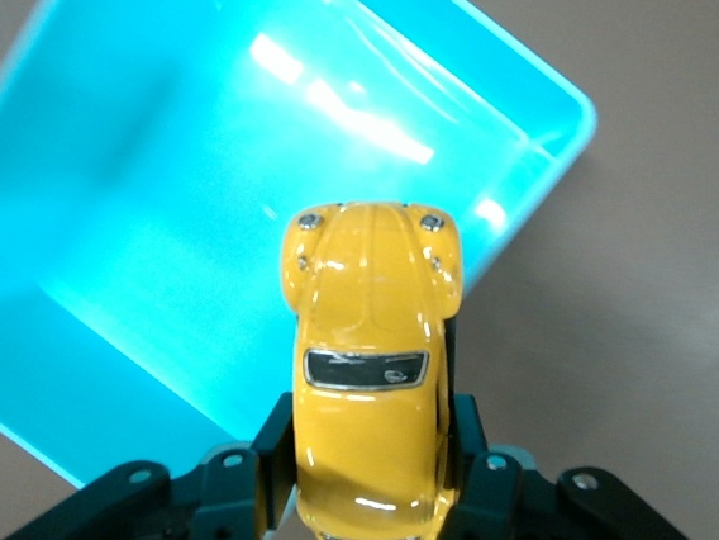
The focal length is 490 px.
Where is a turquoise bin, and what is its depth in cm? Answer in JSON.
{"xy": [196, 91], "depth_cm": 32.5}
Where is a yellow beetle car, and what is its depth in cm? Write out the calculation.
Location: (371, 269)
Endpoints: (294, 376), (448, 376)
Apparent size = 448 - 294 = 154 px
Real size ≈ 4.0 cm
Distance = focal length × real size / apparent size = 490 × 4.0 / 154 = 12.7 cm
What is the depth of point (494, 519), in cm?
9.0
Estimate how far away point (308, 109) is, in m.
0.32
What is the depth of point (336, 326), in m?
0.12
